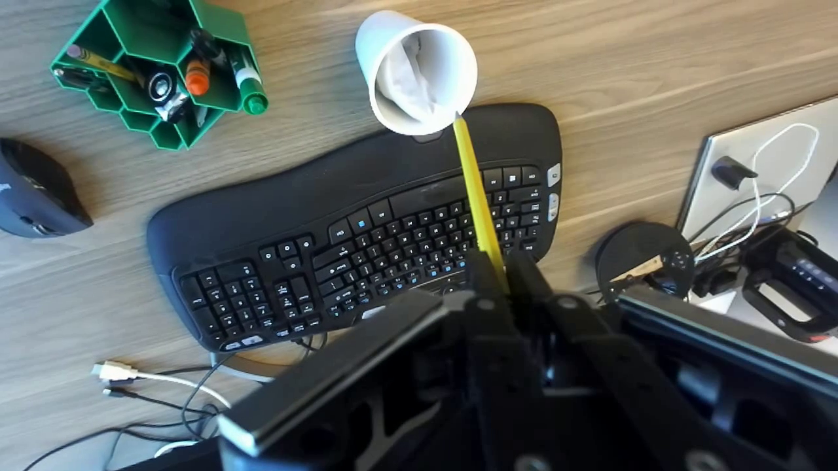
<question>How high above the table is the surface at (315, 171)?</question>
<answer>15 mm</answer>
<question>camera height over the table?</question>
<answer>455 mm</answer>
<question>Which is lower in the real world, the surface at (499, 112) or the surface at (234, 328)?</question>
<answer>The surface at (499, 112)</answer>
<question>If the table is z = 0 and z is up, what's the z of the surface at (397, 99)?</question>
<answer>106 mm</answer>
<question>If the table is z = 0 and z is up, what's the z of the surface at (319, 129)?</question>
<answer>0 mm</answer>
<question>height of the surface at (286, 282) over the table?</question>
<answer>47 mm</answer>
